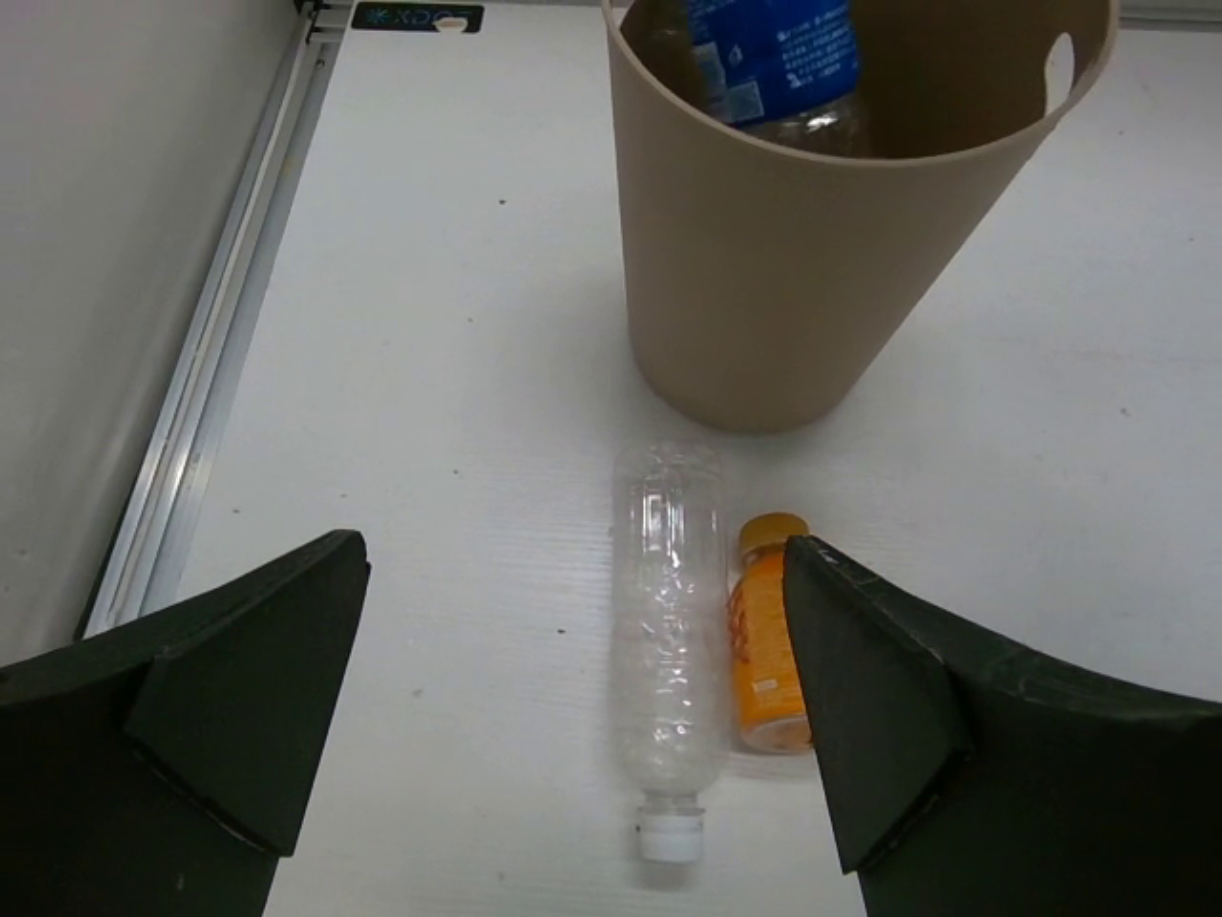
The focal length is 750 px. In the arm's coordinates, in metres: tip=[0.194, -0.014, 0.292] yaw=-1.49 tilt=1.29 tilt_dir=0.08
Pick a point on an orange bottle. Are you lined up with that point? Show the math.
Orange bottle: pixel (774, 725)
Where the gripper would land if it went straight down: (583, 700)
Error right in the image ≈ 0.091 m
Error up in the image ≈ -0.016 m
Image right, in the arm's axes = (cos(yaw), sin(yaw)) = (cos(-1.49), sin(-1.49)) = (0.081, -0.997)
Image up, in the arm's axes = (-sin(yaw), cos(yaw)) = (0.997, 0.081)
Move = error right × image right + error up × image up = 0.091 × (0.081, -0.997) + (-0.016) × (0.997, 0.081) = (-0.009, -0.092) m
Target = tip + move = (0.194, -0.014) + (-0.009, -0.092) = (0.185, -0.106) m
Distance to move = √((-0.009)² + (-0.092)²) = 0.092 m
Lined up (within 0.02 m)? 0.092 ≥ 0.02, so no
